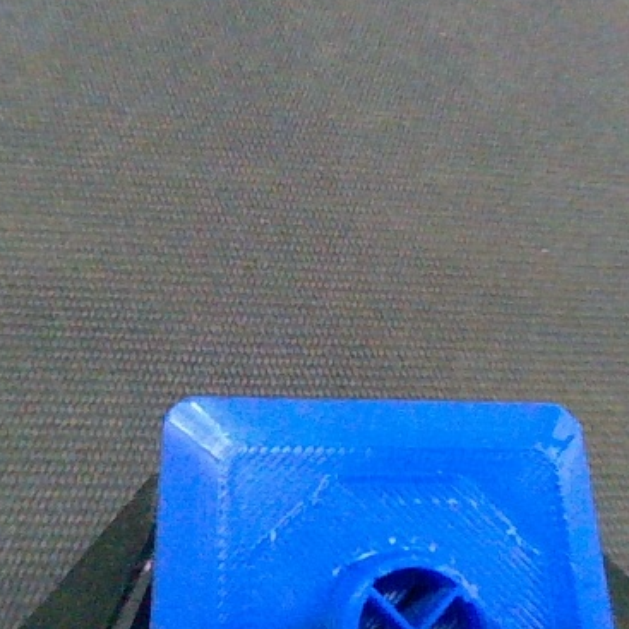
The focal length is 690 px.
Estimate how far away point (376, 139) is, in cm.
18.6
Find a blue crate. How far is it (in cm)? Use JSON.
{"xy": [386, 559], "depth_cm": 6.5}
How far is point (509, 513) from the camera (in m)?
0.069
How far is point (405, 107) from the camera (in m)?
0.193
